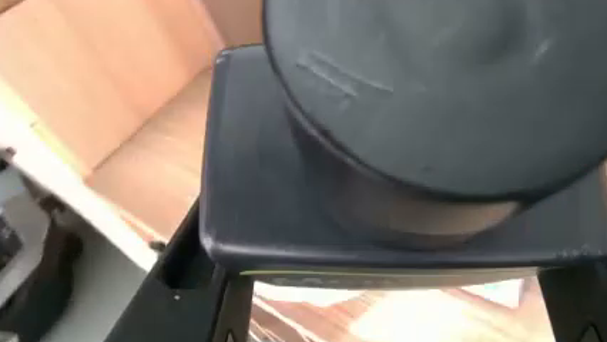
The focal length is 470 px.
Q: Between point (22, 10) and point (190, 101), which is further from where the shot was taken?
A: point (190, 101)
Q: From the camera, how far is point (123, 194)?
A: about 27.9in
Q: How far back from the lens is point (188, 114)?
A: about 31.4in
